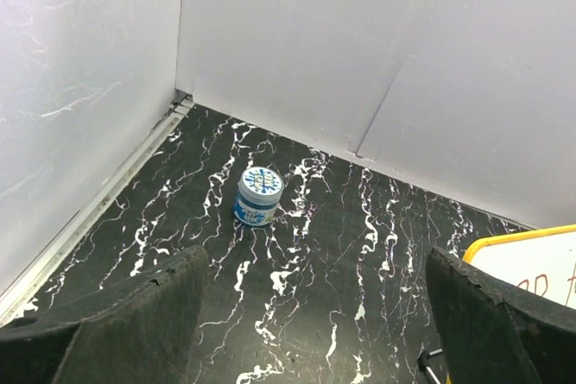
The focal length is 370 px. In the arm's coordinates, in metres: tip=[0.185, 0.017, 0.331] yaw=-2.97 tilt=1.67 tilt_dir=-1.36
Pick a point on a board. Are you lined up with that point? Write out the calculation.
Board: pixel (568, 262)
Where the gripper would land, going straight down: below the image
Error right in the image: about 0.330 m
Error up in the image: about 0.159 m
Image right, in the arm's axes = (cos(yaw), sin(yaw)) = (cos(-2.97), sin(-2.97)) = (-0.985, -0.171)
Image up, in the arm's axes = (-sin(yaw), cos(yaw)) = (0.171, -0.985)
Move = error right * image right + error up * image up = 0.330 * (-0.985, -0.171) + 0.159 * (0.171, -0.985) = (-0.298, -0.213) m
Target = tip + move = (0.185, 0.017) + (-0.298, -0.213) = (-0.113, -0.196) m
Length of the move = sqrt((-0.298)^2 + (-0.213)^2) = 0.366 m
Lined up (within 0.02 m)? 0.366 >= 0.02, so no
